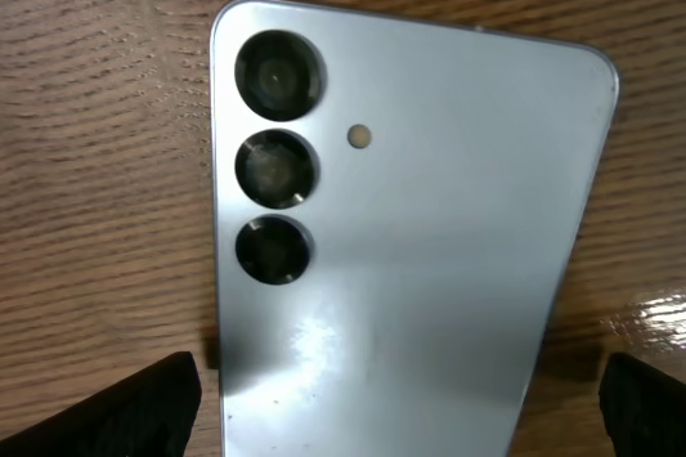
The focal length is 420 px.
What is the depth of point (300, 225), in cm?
8.5
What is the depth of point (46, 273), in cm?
9.5
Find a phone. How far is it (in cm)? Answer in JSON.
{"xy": [411, 130], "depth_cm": 7.8}
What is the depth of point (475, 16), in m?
0.074
